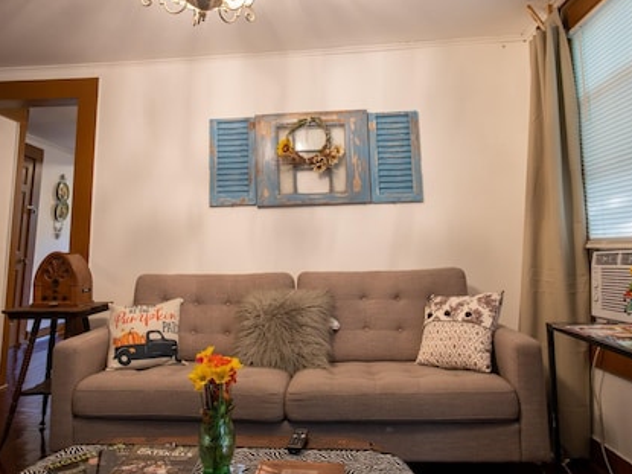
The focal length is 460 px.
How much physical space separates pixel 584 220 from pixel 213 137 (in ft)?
7.29

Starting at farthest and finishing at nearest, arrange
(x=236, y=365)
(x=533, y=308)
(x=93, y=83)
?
(x=93, y=83), (x=533, y=308), (x=236, y=365)

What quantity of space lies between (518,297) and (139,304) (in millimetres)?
2286

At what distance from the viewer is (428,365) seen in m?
2.35

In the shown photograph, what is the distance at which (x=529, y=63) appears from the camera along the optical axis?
290 centimetres

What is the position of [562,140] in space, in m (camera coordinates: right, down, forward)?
(1.30, -0.52, 2.48)

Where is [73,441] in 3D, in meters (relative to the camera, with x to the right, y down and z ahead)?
(-1.12, 0.93, 2.13)

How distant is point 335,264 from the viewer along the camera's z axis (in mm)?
2965

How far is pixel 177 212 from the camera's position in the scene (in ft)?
9.98

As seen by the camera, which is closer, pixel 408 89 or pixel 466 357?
pixel 466 357

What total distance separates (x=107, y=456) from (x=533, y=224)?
2.30 metres

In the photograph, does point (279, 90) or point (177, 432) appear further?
point (279, 90)

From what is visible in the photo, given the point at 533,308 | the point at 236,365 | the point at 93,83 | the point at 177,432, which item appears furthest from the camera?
the point at 93,83

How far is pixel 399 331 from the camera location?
102 inches

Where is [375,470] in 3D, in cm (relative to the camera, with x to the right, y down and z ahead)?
(16, 65, 137)

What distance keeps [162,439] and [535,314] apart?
6.53ft

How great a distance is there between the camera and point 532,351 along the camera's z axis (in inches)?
80.6

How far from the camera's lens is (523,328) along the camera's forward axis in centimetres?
263

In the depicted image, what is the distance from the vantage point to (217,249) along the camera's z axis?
3016mm

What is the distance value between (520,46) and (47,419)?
3.87 m

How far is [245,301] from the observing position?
2532mm

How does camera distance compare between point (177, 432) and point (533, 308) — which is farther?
point (533, 308)

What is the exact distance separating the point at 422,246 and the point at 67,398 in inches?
82.7
